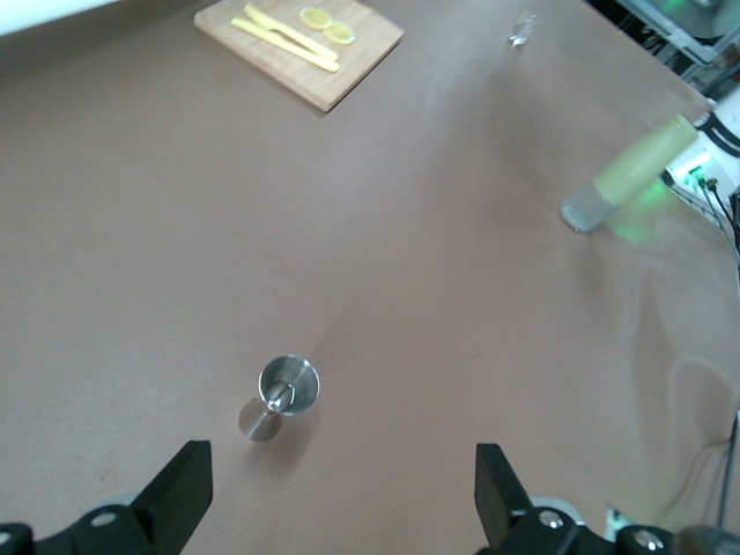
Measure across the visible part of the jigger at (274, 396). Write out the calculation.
True size ≈ 3.7 cm
Endpoints: (259, 380), (292, 414)
Size in the image = √((292 - 259)² + (414 - 380)²) = 47 px
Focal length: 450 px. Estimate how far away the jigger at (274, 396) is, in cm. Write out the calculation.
Distance from the camera = focal length · true size / size in the image = 450 · 3.7 / 47 = 35.4 cm
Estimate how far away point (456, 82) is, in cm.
90.0
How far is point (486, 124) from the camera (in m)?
0.869
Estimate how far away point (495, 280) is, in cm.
66.6
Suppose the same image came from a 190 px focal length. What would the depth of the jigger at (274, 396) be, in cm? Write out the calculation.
Distance from the camera = focal length · true size / size in the image = 190 · 3.7 / 47 = 15.0 cm
